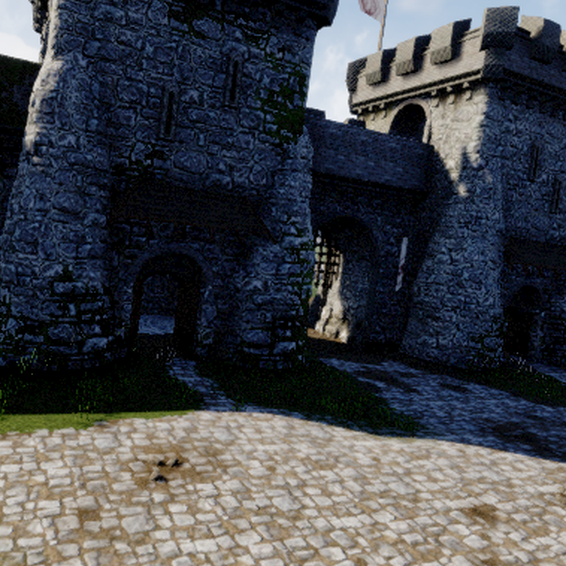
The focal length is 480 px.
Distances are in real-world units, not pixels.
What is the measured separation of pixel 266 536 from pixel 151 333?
1469cm

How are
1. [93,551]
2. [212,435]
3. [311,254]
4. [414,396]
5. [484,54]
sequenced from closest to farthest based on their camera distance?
[93,551], [212,435], [414,396], [311,254], [484,54]

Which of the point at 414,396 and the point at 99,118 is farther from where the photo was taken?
the point at 414,396

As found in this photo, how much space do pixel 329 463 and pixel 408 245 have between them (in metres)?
18.5

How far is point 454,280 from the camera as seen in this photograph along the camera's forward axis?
24671 mm

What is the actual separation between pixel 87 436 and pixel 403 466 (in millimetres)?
7100

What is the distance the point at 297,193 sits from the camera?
19.3 m

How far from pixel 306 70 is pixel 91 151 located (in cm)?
933

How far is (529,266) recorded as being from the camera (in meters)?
27.6

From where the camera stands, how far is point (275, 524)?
27.8 feet

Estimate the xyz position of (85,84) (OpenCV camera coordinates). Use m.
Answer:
(-6.47, -6.54, 14.44)

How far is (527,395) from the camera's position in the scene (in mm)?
21458

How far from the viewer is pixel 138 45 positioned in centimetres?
1529

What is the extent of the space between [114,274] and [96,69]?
6986 mm

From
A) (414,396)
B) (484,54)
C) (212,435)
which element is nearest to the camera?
(212,435)

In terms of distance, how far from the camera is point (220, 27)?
1670cm

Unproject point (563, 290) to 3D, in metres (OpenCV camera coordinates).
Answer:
(15.14, 0.20, 28.98)

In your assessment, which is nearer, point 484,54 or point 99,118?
point 99,118

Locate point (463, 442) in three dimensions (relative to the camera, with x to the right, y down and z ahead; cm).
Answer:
(469, 418, 1406)

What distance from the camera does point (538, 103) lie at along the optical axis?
85.5 feet

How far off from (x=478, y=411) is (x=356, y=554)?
36.5 feet

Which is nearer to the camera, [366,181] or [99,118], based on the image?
[99,118]

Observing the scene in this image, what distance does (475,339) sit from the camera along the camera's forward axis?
24678 millimetres
